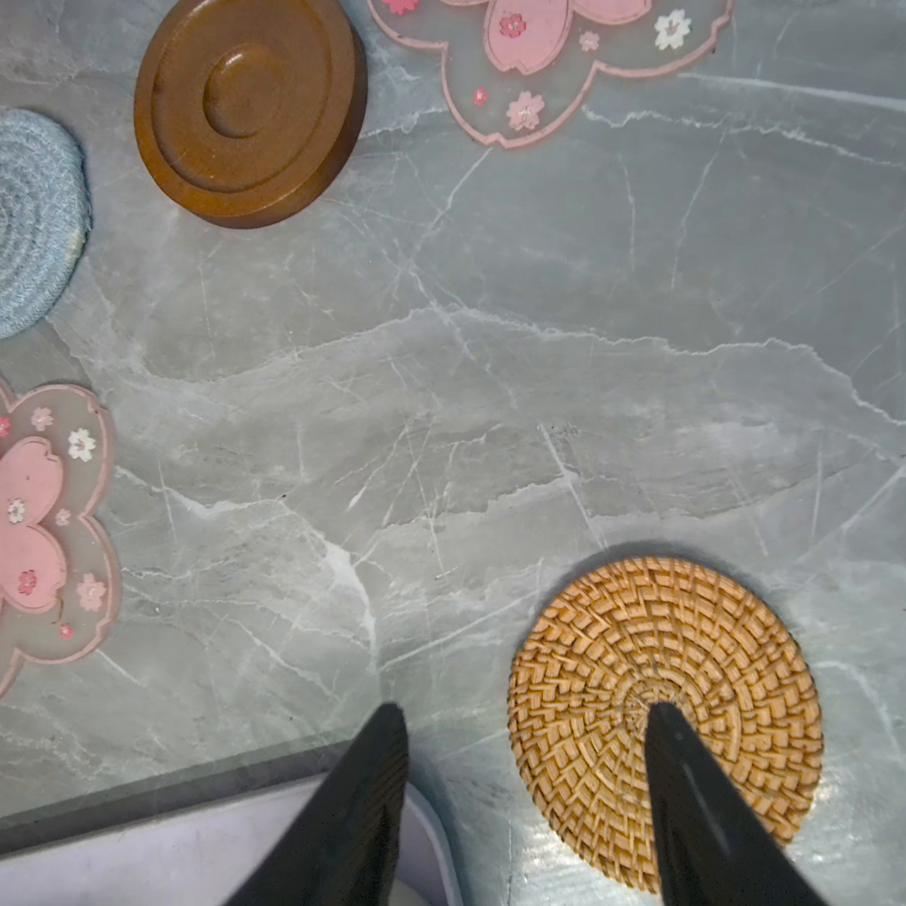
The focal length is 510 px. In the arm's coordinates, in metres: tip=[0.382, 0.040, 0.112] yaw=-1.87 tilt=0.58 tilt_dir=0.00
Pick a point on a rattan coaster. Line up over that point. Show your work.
Rattan coaster: at (666, 644)
Where the gripper would land: (577, 612)
Error right in the picture ≈ 0.032 m
Error up in the picture ≈ -0.009 m
Picture right, in the arm's axes = (cos(yaw), sin(yaw)) = (cos(-1.87), sin(-1.87)) = (-0.295, -0.956)
Picture up, in the arm's axes = (-sin(yaw), cos(yaw)) = (0.956, -0.295)
Move = error right * picture right + error up * picture up = 0.032 * (-0.295, -0.956) + (-0.009) * (0.956, -0.295) = (-0.018, -0.028) m
Goal = tip + move = (0.382, 0.040) + (-0.018, -0.028) = (0.364, 0.012) m
Distance to move = sqrt((-0.018)^2 + (-0.028)^2) = 0.033 m
Lined up before the move (within 0.02 m)? 0.033 >= 0.02, so no
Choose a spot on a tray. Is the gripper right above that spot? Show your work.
Tray: at (130, 855)
Where the gripper would land: (577, 612)
Error right in the picture ≈ -0.191 m
Error up in the picture ≈ -0.105 m
Picture right, in the arm's axes = (cos(yaw), sin(yaw)) = (cos(-1.87), sin(-1.87)) = (-0.295, -0.956)
Picture up, in the arm's axes = (-sin(yaw), cos(yaw)) = (0.956, -0.295)
Move = error right * picture right + error up * picture up = -0.191 * (-0.295, -0.956) + (-0.105) * (0.956, -0.295) = (-0.044, 0.214) m
Goal = tip + move = (0.382, 0.040) + (-0.044, 0.214) = (0.338, 0.254) m
Distance to move = sqrt((-0.044)^2 + 0.214^2) = 0.218 m
Lined up (within 0.02 m)? 0.218 >= 0.02, so no
